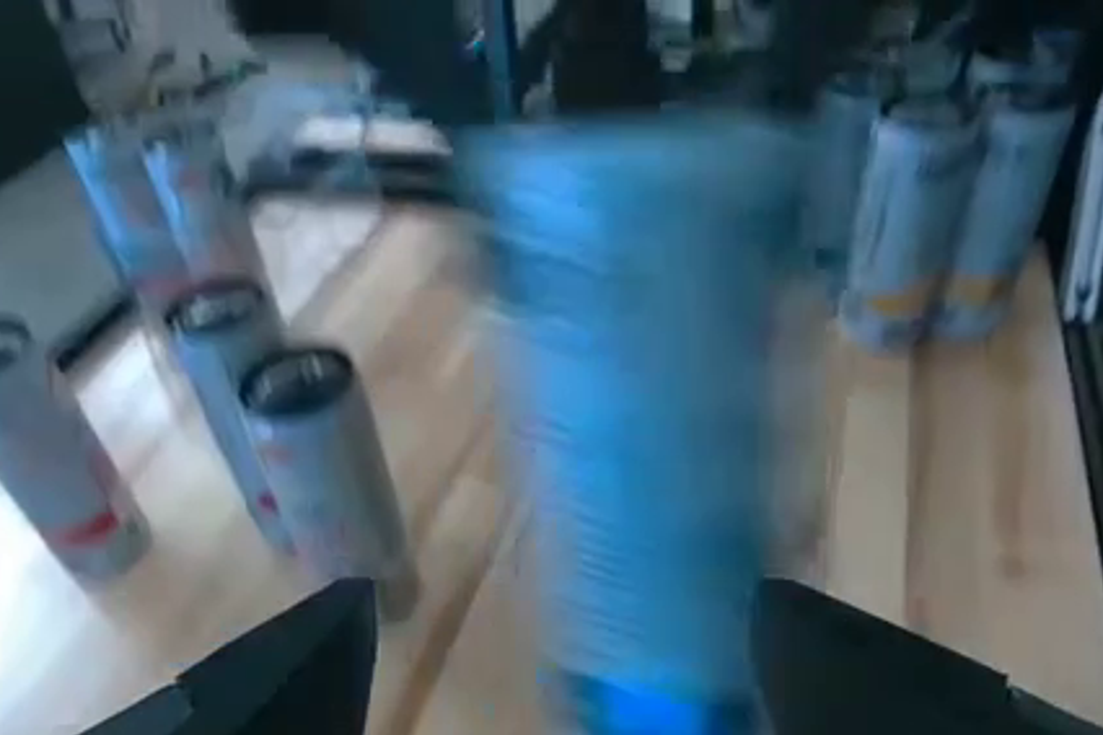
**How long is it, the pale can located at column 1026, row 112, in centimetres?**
15.7

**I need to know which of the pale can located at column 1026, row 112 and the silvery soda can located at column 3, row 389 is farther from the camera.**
pale can

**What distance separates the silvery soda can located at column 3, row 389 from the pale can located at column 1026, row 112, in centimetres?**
58.7

